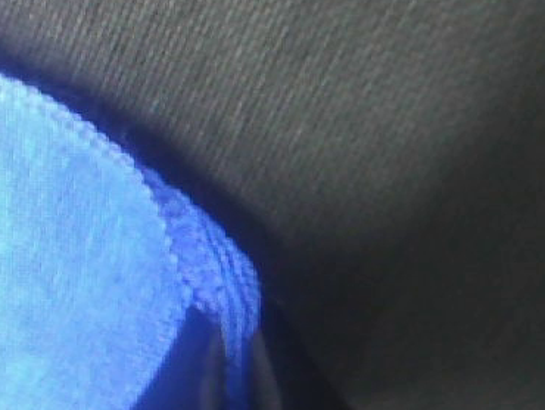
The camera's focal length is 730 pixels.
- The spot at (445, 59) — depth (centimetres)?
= 11
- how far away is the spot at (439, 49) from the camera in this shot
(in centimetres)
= 10
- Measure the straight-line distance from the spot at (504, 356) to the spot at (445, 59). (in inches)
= 2
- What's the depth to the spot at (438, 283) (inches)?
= 5
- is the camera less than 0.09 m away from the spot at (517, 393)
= No
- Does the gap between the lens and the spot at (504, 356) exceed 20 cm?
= No
